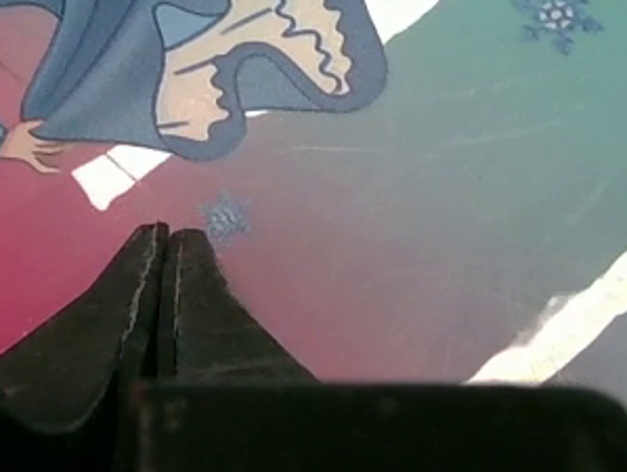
What's the depth of the surface at 84,210 in this frame (inches)? Number only. Answer: 6.4
The surface at 435,301 is how far from the surface at 393,273 (inches)? Number only. Answer: 0.4
Is the camera more than 8.4 inches away from the surface at 433,181? Return a boolean. Answer: False
